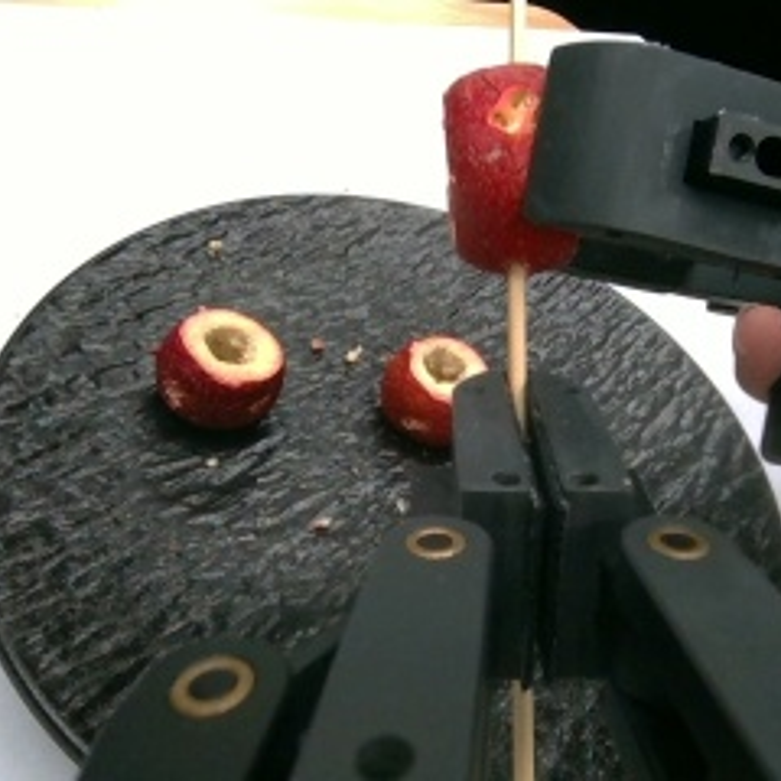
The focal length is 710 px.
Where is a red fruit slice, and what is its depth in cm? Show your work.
Position in the image: (219, 356)
Opposite edges: (157, 369), (281, 369)
Size in the image = 281 - 157 = 124 px
True size ≈ 2.9 cm
Depth = focal length × true size / size in the image = 710 × 2.9 / 124 = 16.6 cm
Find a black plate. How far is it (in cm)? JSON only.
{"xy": [141, 548], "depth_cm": 15.2}
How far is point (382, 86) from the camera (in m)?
0.37
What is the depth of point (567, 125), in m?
0.09
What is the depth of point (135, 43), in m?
0.33
